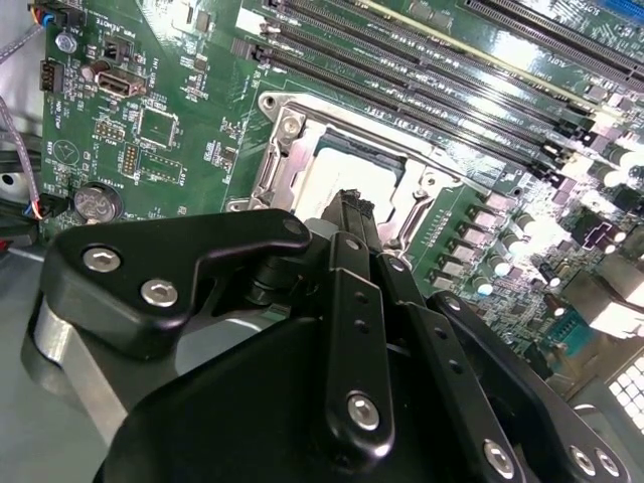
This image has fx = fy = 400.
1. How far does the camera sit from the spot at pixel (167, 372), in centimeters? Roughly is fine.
~7 centimetres
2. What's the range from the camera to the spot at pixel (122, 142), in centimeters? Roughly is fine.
~19 centimetres
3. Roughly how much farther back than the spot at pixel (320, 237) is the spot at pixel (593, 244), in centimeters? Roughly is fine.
~6 centimetres
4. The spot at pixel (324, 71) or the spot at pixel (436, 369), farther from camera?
The spot at pixel (324, 71)
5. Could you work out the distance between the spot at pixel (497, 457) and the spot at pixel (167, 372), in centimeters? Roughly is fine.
~6 centimetres
